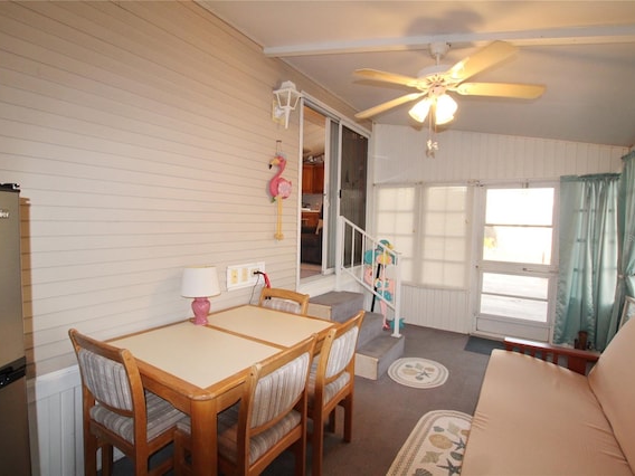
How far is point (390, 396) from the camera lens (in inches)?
111

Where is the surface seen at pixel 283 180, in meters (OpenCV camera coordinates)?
(-0.32, -0.53, 2.97)

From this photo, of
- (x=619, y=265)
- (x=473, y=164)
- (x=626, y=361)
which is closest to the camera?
(x=626, y=361)

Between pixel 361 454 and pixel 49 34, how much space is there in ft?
9.47

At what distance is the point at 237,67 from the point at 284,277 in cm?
189

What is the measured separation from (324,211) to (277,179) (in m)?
1.17

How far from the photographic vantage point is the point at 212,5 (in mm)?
2233

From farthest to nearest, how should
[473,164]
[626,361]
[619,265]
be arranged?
1. [473,164]
2. [619,265]
3. [626,361]

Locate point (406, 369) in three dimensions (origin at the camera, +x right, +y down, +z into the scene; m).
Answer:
(0.91, 1.35, 3.35)

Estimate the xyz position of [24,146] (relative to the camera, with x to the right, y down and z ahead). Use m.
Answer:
(-1.35, -0.42, 1.46)

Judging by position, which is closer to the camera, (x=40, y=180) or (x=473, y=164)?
(x=40, y=180)

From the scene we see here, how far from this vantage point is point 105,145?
175cm

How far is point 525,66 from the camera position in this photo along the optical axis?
7.85ft

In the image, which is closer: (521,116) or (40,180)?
(40,180)

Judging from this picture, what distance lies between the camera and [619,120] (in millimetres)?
2932

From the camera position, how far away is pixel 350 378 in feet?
7.13

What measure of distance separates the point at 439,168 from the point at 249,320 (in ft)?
11.8

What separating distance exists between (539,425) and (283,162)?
2549 millimetres

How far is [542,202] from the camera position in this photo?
13.4 feet

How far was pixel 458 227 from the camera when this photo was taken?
454cm

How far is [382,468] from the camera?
6.44ft

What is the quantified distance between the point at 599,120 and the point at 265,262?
3.32 metres

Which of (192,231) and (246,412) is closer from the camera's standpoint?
(246,412)
